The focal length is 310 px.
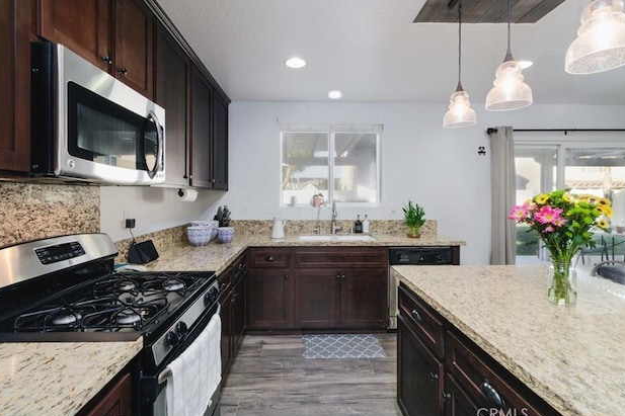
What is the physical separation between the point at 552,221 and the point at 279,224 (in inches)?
91.6

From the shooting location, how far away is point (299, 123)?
358 cm

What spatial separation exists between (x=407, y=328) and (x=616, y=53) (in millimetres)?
1489

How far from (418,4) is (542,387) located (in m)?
1.83

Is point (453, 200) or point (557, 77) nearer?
point (557, 77)

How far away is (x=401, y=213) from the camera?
3.62m

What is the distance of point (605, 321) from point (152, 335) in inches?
59.4

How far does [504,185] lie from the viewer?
3.49m

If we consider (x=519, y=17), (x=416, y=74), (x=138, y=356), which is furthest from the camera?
(x=416, y=74)

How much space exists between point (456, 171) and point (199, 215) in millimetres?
3008

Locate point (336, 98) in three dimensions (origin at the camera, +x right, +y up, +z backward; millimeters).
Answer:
(267, 1208, -3391)

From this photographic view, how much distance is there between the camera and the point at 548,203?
1.21 m

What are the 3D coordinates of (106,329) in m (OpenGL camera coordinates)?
(-0.65, -0.38, -0.97)

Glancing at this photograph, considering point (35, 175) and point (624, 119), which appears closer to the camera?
point (35, 175)

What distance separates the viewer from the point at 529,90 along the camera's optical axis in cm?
158

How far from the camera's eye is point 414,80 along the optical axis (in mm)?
2859

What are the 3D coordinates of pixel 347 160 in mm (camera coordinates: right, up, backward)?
(426, 574, -3703)

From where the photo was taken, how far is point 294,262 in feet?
9.68

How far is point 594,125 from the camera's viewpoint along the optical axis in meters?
3.66

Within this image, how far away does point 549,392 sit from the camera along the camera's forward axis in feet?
2.24

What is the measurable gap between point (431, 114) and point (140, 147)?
321 centimetres

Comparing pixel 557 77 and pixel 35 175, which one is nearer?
pixel 35 175

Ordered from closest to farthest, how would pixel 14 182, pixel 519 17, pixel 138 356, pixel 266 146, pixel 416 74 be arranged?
pixel 138 356
pixel 14 182
pixel 519 17
pixel 416 74
pixel 266 146
